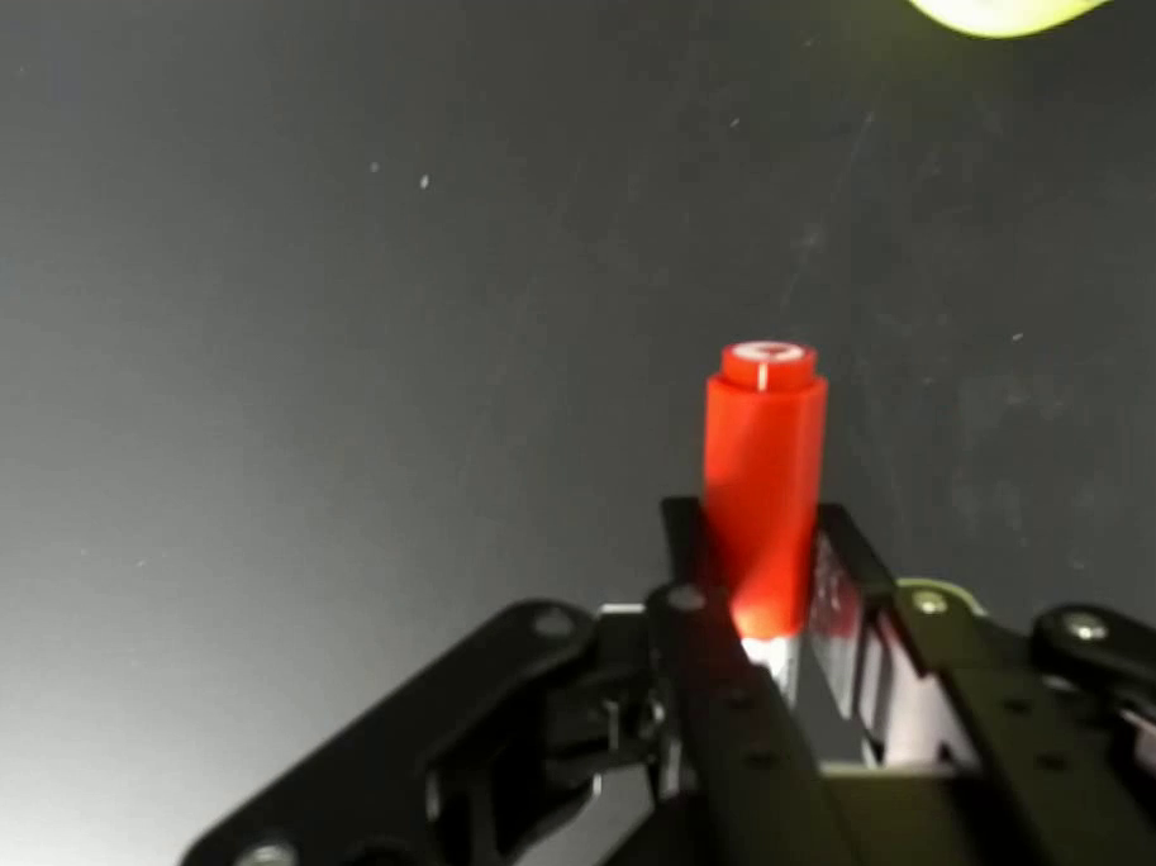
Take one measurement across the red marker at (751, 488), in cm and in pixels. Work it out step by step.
Real size ≈ 1.9 cm
Edge pixels: (704, 486), (817, 493)
Size in pixels = √((817 - 704)² + (493 - 486)²) = 113 px
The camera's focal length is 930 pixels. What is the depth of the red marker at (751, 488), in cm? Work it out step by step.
Distance = focal length × real size / size in pixels = 930 × 1.9 / 113 = 15.6 cm
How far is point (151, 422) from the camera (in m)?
0.24
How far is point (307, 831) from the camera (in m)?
0.09
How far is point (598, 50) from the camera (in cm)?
24.5
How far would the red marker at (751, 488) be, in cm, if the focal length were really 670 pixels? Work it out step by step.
Distance = focal length × real size / size in pixels = 670 × 1.9 / 113 = 11.3 cm
